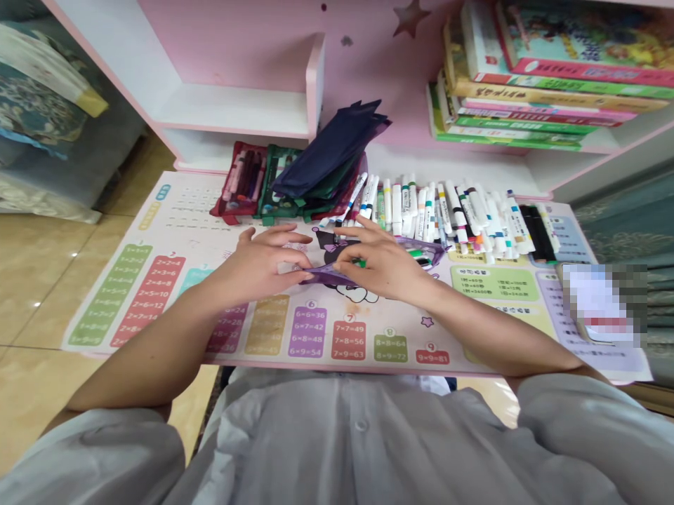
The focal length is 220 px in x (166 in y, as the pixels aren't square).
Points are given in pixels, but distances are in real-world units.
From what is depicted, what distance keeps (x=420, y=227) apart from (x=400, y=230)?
3.5 cm

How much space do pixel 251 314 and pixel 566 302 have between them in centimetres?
54.5

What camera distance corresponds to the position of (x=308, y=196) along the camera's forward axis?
12.75 inches

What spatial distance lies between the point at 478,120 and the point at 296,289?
1.294 ft

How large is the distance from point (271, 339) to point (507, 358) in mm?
283

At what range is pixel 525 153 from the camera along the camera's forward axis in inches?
20.67

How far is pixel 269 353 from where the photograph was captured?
0.290 meters

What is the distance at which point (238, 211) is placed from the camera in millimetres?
363

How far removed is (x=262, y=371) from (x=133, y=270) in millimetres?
287

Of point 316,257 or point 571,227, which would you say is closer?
point 316,257

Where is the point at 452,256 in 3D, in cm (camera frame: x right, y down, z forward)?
(20.2, 0.8, 38.8)

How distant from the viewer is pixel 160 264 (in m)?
0.328

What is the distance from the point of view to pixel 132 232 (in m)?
0.345

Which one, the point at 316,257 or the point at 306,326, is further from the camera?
the point at 316,257

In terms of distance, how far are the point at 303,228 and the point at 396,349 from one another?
287 mm

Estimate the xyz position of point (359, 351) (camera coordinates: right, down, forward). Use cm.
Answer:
(3.1, 18.3, 30.3)

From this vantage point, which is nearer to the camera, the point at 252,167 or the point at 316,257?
the point at 316,257

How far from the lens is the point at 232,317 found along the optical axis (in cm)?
30.6

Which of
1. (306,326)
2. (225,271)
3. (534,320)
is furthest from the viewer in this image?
(534,320)

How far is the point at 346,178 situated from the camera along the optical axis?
0.350 meters

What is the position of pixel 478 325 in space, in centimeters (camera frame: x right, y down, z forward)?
(14.7, 10.1, 23.2)

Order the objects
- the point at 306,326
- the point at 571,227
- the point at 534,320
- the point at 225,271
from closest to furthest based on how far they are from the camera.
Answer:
the point at 225,271
the point at 306,326
the point at 534,320
the point at 571,227

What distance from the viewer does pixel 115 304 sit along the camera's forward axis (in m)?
0.295
